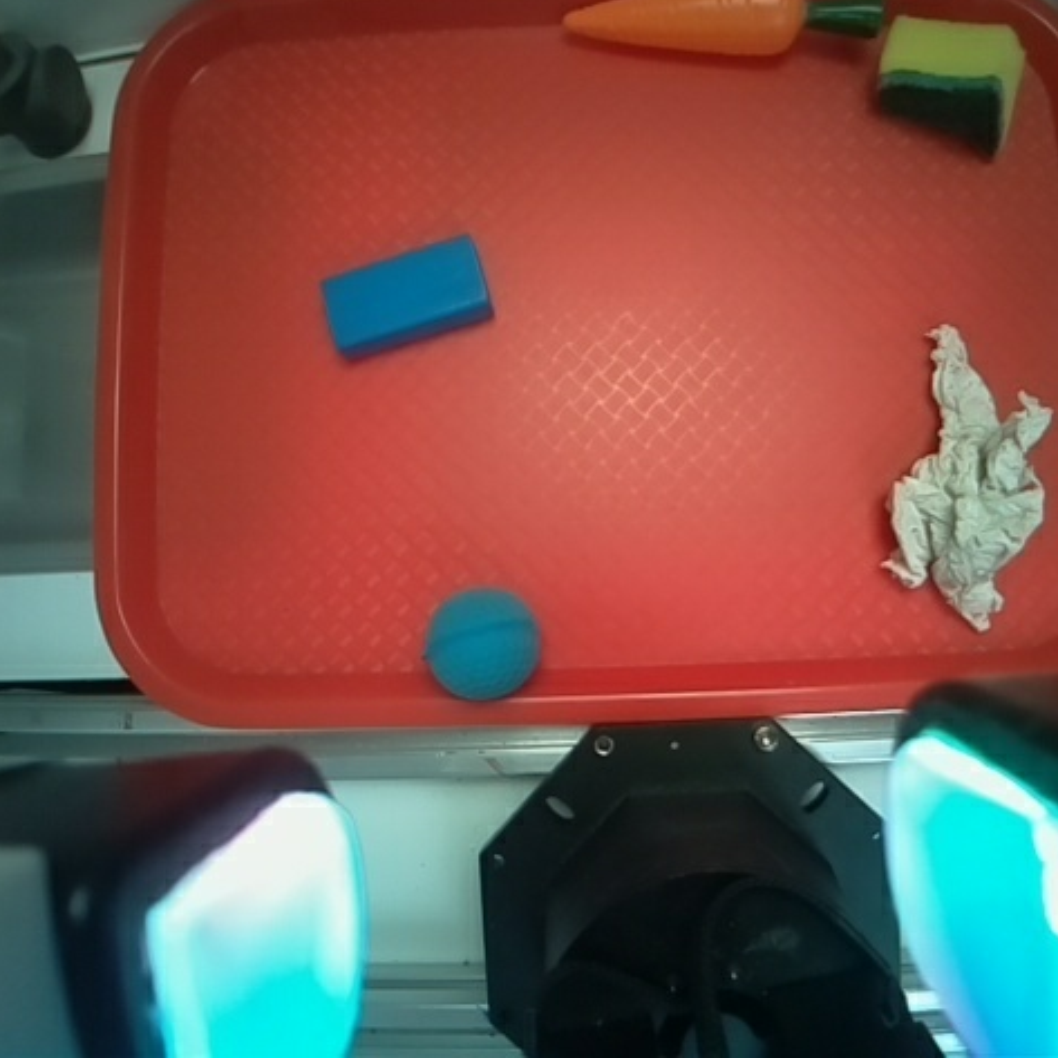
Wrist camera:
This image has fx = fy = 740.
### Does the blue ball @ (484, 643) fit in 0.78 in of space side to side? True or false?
false

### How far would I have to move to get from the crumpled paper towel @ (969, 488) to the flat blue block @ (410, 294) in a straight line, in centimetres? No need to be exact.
23 cm

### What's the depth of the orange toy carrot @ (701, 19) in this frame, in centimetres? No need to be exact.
30 cm

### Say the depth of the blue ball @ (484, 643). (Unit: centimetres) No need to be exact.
27 cm

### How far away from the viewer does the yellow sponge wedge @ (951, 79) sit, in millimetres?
294 mm

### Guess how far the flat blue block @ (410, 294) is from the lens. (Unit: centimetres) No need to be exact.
29 cm

